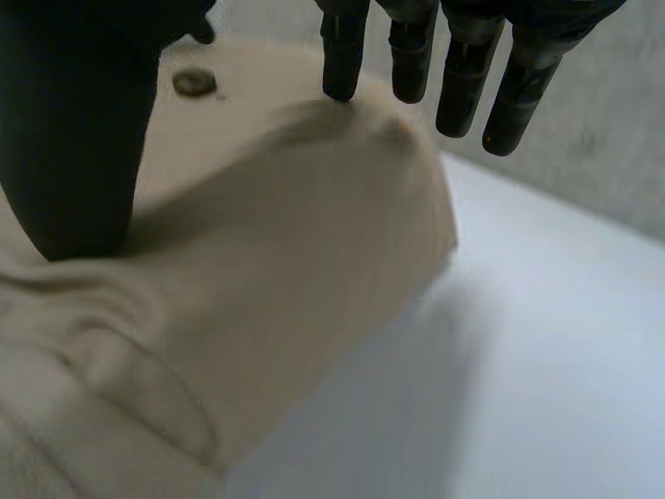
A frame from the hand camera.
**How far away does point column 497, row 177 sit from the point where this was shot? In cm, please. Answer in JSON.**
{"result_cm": 52.6}

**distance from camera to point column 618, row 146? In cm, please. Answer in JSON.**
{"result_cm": 45.1}

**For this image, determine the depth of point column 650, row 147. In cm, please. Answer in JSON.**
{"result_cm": 43.5}

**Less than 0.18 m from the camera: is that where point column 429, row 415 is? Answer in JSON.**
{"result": false}

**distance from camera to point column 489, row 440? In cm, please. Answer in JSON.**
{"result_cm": 27.9}

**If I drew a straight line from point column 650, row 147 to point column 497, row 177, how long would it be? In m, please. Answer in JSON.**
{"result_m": 0.159}

